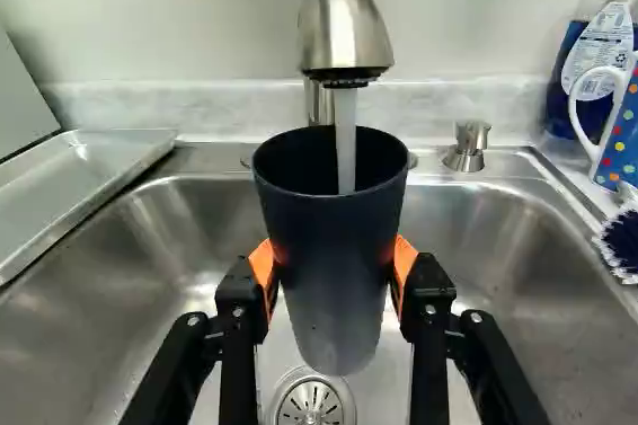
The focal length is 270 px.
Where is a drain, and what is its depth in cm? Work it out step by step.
Location: (313, 417)
Opposite edges: (267, 410), (355, 410)
Size in the image = 355 - 267 = 88 px
Physical size: about 11.4 cm
Distance from the camera = focal length * physical size / size in the image = 270 * 11.4 / 88 = 35.0 cm
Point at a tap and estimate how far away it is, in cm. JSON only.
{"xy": [344, 24], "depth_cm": 13.0}
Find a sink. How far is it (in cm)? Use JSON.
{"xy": [475, 230], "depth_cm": 36.4}
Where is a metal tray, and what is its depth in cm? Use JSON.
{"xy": [73, 189], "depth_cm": 37.2}
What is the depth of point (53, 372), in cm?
27.3
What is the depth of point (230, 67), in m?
0.446
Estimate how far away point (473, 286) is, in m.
0.397
